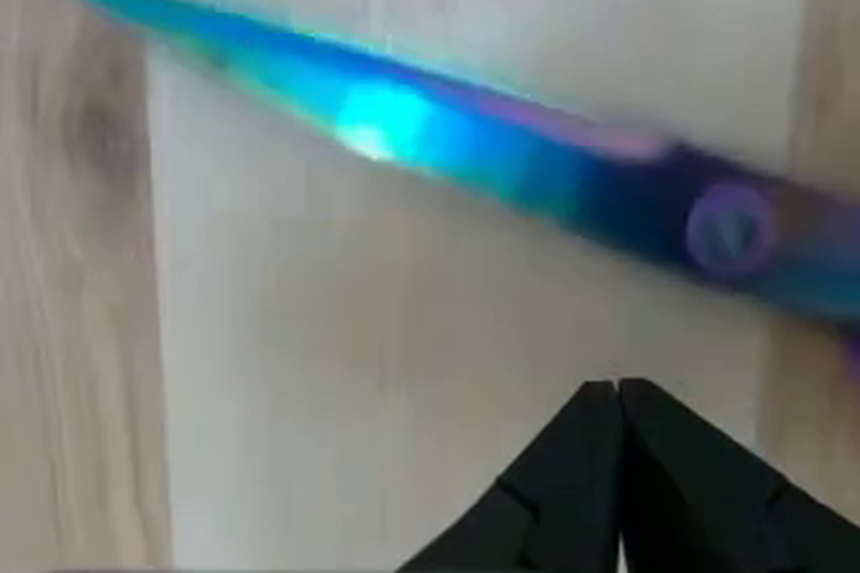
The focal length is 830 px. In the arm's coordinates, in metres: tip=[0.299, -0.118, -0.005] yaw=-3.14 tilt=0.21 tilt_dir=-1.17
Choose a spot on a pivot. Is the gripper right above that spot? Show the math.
Pivot: at (725, 223)
Where the gripper would land: (622, 403)
Error right in the picture ≈ 0.012 m
Error up in the picture ≈ 0.026 m
Picture right, in the arm's axes = (cos(yaw), sin(yaw)) = (cos(-3.14), sin(-3.14)) = (-1.000, -0.002)
Picture up, in the arm's axes = (-sin(yaw), cos(yaw)) = (0.002, -1.000)
Move = error right × picture right + error up × picture up = 0.012 × (-1.000, -0.002) + 0.026 × (0.002, -1.000) = (-0.012, -0.026) m
Goal = tip + move = (0.299, -0.118) + (-0.012, -0.026) = (0.287, -0.144) m
Length of the move = √((-0.012)² + (-0.026)²) = 0.029 m
Lined up (within 0.02 m)? 0.029 ≥ 0.02, so no
